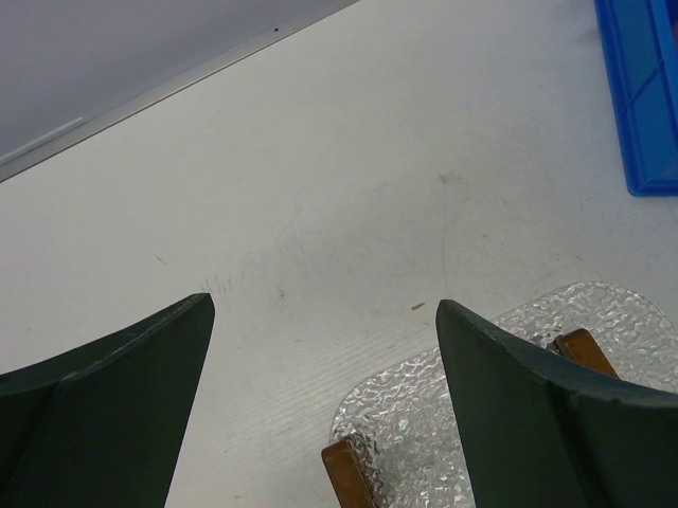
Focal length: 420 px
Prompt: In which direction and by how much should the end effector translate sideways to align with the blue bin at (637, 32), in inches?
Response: 10.5 in right

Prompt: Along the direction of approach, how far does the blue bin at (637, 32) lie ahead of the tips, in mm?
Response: 309 mm

